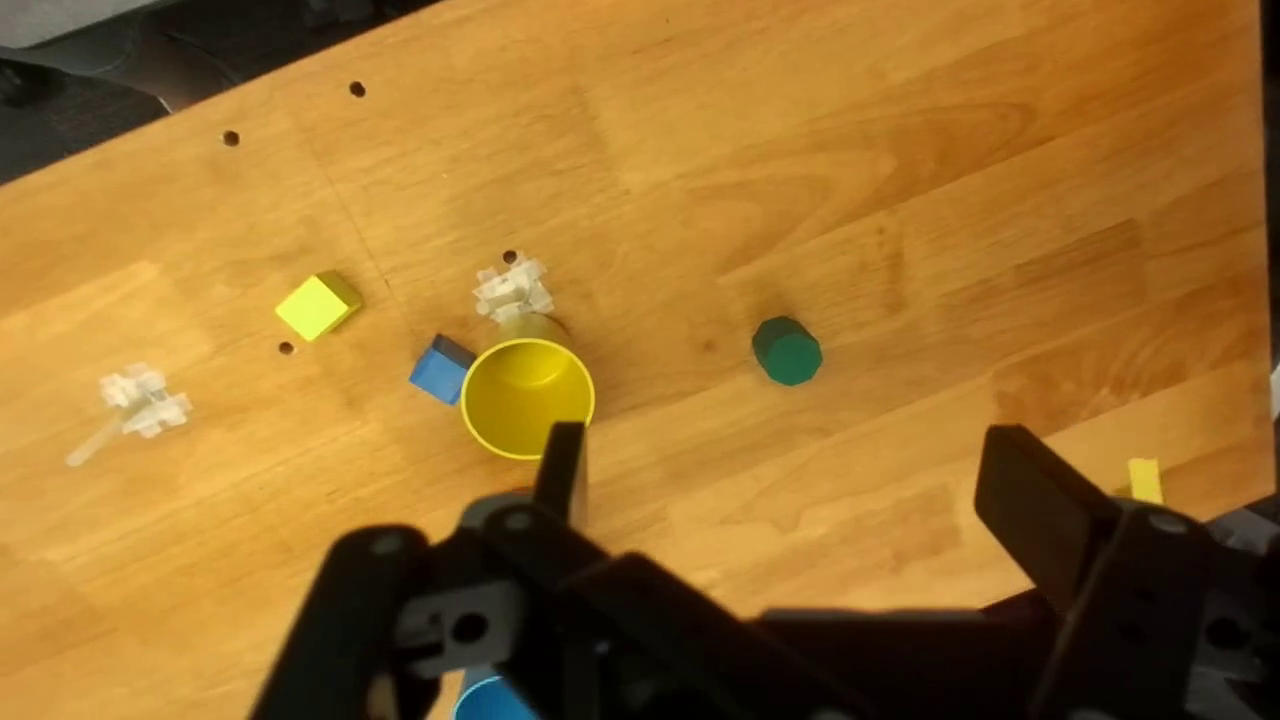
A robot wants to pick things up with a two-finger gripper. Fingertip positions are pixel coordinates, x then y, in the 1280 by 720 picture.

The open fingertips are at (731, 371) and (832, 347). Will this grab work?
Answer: Yes

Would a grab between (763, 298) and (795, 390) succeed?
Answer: Yes

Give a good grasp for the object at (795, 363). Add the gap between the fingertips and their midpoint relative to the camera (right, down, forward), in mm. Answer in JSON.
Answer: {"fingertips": [[747, 372], [814, 316]], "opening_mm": 60, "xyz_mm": [97, -14, 515]}

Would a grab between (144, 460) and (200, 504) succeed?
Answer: No

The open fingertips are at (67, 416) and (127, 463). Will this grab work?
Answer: Yes

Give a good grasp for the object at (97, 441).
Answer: [[76, 421], [116, 458]]

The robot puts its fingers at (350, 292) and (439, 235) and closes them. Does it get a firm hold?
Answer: No

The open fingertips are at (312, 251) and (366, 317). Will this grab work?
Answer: Yes

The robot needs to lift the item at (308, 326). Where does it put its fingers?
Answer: [[292, 267], [351, 327]]

